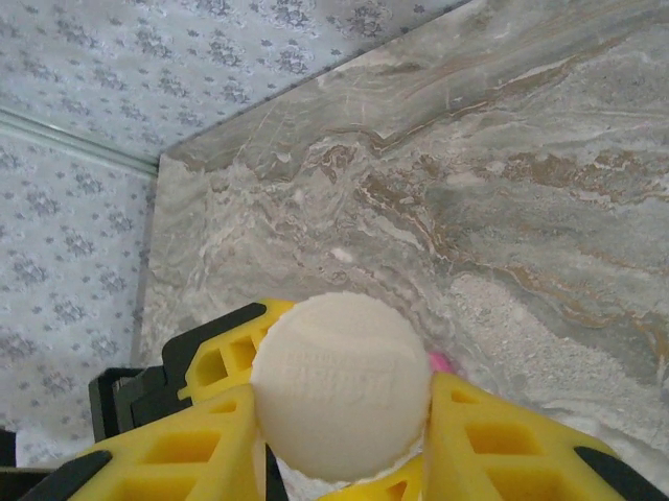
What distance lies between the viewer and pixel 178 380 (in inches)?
5.37

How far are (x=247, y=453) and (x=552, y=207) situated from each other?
0.348 m

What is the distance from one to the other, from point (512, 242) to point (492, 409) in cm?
31.1

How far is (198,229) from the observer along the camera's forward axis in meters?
0.659

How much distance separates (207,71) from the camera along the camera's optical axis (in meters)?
0.556

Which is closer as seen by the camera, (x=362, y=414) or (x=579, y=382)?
(x=362, y=414)

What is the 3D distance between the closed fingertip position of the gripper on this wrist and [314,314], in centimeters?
2.2

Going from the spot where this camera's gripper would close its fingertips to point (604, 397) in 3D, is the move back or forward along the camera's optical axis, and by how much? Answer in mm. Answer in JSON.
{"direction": "forward", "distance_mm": 204}

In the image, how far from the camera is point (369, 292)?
0.439 meters

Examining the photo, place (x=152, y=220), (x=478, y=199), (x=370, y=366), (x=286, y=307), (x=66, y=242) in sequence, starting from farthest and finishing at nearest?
(x=152, y=220)
(x=66, y=242)
(x=478, y=199)
(x=286, y=307)
(x=370, y=366)

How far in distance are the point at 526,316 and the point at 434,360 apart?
0.086 metres

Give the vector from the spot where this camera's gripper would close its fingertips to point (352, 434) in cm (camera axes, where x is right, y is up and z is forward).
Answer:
(0.2, -0.3, -1.0)

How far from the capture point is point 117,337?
744 millimetres

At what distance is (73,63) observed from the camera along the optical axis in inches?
21.31

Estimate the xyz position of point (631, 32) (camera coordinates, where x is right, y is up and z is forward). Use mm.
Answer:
(241, 178, 330)

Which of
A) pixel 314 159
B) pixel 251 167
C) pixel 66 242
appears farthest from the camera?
pixel 66 242

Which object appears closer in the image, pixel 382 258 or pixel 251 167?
pixel 382 258

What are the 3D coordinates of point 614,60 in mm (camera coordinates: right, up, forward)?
(230, 158, 334)

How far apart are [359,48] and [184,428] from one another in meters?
0.527

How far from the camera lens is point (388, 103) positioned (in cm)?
47.0

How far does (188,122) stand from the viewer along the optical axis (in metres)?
0.686

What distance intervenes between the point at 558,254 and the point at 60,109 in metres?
0.739

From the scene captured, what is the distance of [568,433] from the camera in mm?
67

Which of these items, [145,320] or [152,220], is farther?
[152,220]

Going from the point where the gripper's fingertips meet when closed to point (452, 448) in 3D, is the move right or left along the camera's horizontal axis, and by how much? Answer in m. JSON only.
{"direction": "right", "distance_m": 0.017}

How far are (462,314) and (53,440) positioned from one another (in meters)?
0.674

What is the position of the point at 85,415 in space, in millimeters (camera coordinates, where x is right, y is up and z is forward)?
(-425, -280, 684)
